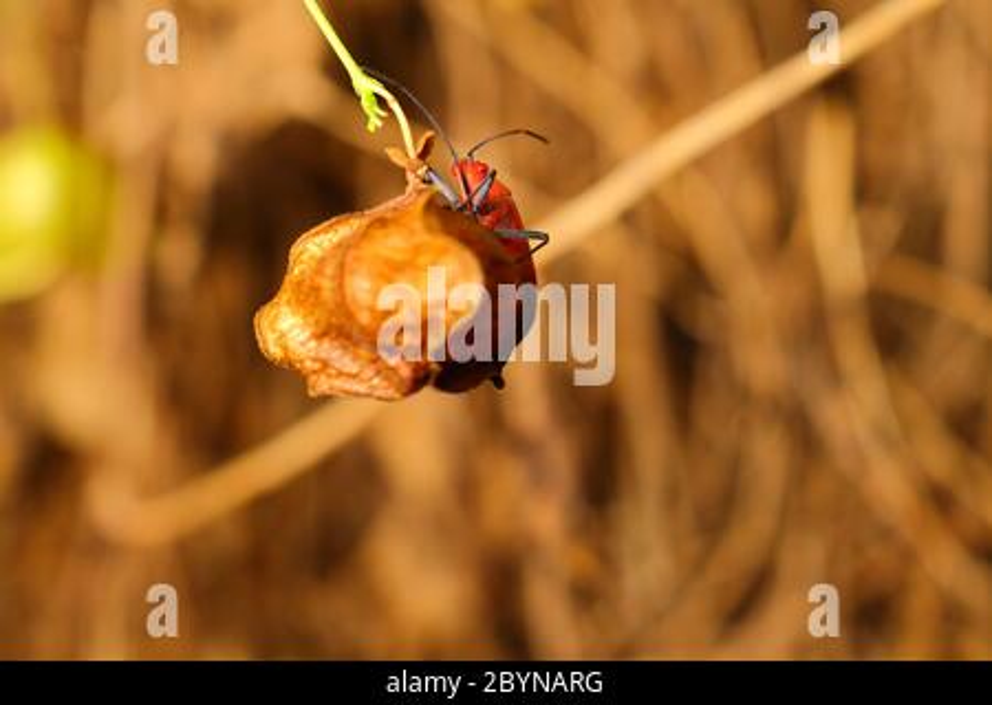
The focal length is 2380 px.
How far away does the dried seed pod sit from the point where this was shot? Roughly is fine. Tell me briefly.
Answer:
6 inches or so.
